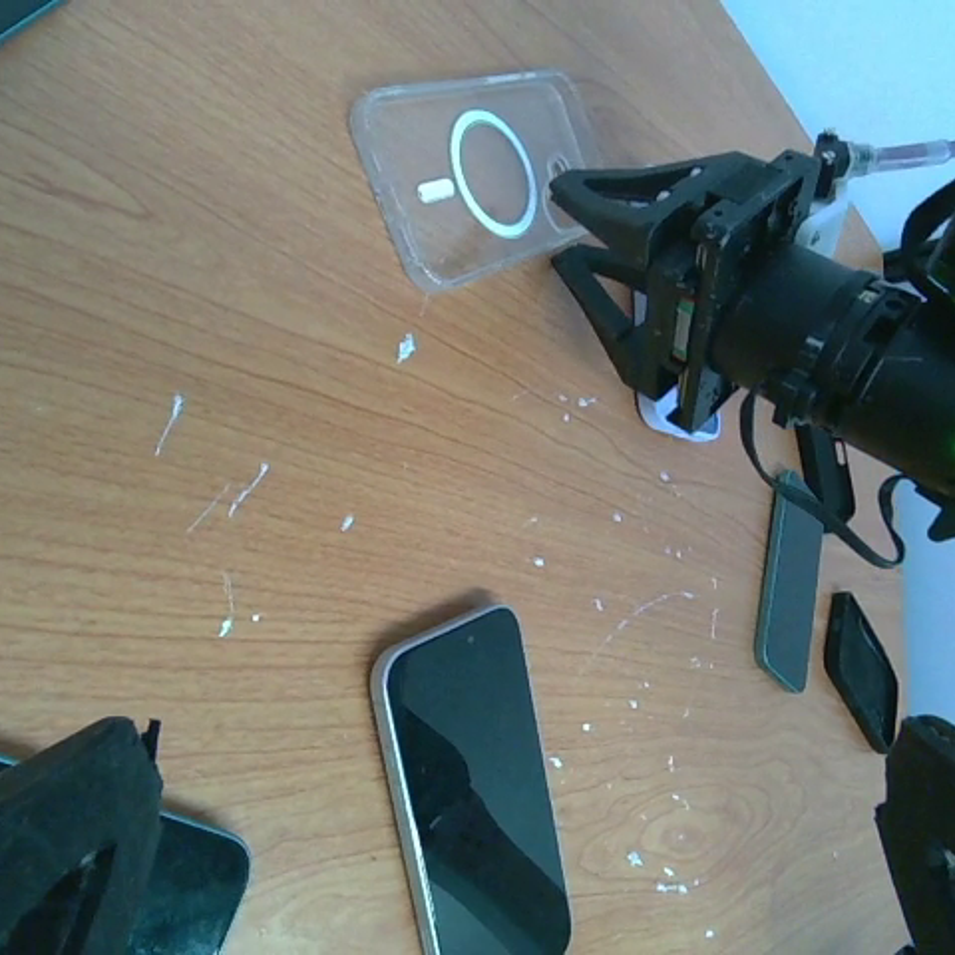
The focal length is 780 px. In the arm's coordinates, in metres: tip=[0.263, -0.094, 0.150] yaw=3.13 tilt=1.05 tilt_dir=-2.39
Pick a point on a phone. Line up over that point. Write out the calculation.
Phone: pixel (454, 705)
Spot straight below the gripper: (50, 706)
Gap right in the image ≈ 0.130 m
Gap up in the image ≈ -0.005 m
Image right, in the arm's axes = (cos(yaw), sin(yaw)) = (cos(3.13), sin(3.13)) = (-1.000, 0.012)
Image up, in the arm's axes = (-sin(yaw), cos(yaw)) = (-0.012, -1.000)
Move = gap right · image right + gap up · image up = 0.130 · (-1.000, 0.012) + (-0.005) · (-0.012, -1.000) = (-0.130, 0.007) m
New position = tip + move = (0.263, -0.094) + (-0.130, 0.007) = (0.133, -0.087) m
Length of the move = √((-0.130)² + 0.007²) = 0.130 m
Lined up before the move (within 0.02 m)? 0.130 ≥ 0.02, so no
